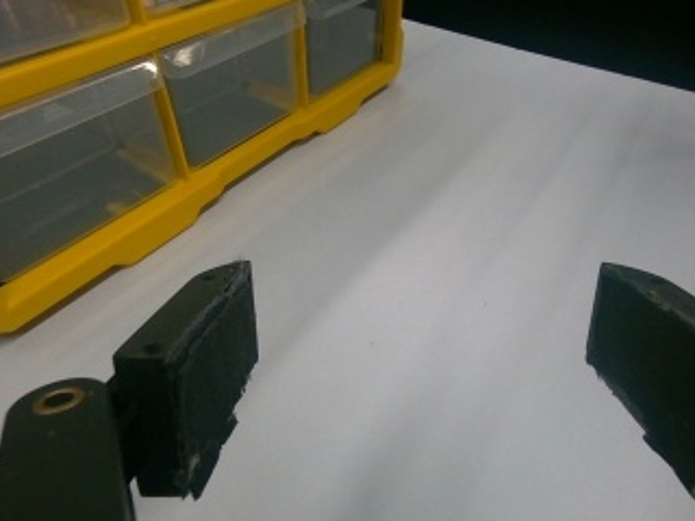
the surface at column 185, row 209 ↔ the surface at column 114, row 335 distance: 9.1 cm
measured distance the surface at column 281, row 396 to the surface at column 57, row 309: 13.9 cm
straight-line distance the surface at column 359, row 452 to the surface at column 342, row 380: 3.8 cm
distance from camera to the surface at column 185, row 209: 31.1 cm
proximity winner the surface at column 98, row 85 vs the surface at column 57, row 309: the surface at column 98, row 85
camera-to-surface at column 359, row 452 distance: 21.5 cm
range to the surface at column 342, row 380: 24.1 cm
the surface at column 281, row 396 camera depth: 23.5 cm
